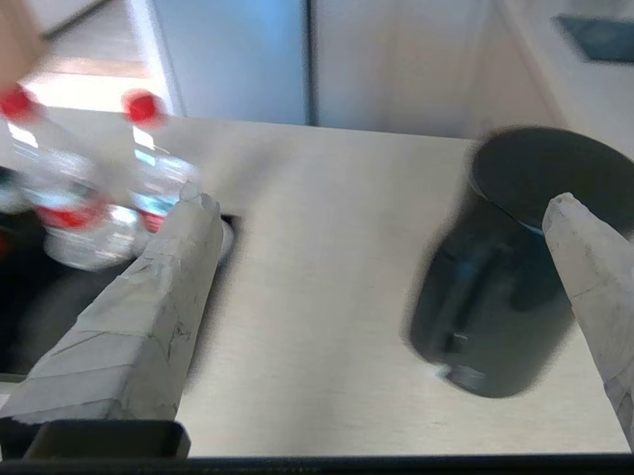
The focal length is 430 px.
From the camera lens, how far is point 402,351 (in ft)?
1.40

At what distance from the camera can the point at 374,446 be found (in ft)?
1.20

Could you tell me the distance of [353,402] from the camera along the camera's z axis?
0.40m

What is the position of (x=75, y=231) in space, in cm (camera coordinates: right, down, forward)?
(-26.4, -0.6, 48.4)

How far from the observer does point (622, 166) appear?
288mm

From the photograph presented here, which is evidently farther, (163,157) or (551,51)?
(551,51)

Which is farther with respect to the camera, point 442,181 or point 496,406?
point 442,181

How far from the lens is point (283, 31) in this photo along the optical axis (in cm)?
167.4

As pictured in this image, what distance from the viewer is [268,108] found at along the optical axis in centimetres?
193.0

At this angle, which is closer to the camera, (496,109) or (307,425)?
(307,425)

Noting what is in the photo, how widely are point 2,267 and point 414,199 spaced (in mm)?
500

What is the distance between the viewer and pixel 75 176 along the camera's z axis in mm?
450

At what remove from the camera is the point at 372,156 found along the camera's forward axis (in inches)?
26.33

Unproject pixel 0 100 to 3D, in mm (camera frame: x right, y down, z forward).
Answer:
(-277, -121, 392)

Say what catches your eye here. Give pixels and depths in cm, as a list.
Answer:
- bottles [77, 192]: 45.8 cm
- kettle [506, 284]: 28.1 cm

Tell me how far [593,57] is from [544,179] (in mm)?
938

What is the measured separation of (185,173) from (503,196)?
0.31 meters

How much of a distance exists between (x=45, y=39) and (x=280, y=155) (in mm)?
2858
